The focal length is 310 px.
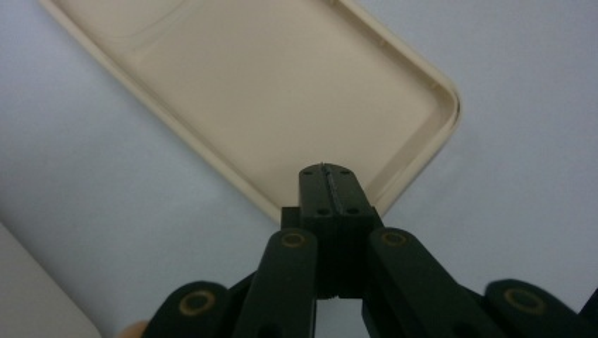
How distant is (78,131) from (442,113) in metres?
0.146

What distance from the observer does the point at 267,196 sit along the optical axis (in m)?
0.119

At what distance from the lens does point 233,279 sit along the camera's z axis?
11.4cm

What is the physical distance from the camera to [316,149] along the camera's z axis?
122 millimetres

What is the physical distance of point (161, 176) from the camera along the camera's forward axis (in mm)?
118

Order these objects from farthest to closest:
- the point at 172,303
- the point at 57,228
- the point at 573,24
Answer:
the point at 573,24
the point at 57,228
the point at 172,303

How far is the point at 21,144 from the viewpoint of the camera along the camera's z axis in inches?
4.61

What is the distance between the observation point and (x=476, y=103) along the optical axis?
12.8 cm

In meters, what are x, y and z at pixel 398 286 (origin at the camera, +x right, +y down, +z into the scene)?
(0.018, 0.021, 0.054)

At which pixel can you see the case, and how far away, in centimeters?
(282, 90), 12.5 centimeters

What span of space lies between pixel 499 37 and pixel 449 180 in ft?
0.225

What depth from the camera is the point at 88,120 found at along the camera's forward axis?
0.119m

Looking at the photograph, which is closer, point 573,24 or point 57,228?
point 57,228

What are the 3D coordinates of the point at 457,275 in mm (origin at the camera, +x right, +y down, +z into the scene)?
(62, 41, 118)

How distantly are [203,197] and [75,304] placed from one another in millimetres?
59

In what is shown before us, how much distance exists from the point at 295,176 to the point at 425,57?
0.247ft

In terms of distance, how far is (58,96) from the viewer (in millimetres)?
120

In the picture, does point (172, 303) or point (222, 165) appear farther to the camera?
point (222, 165)
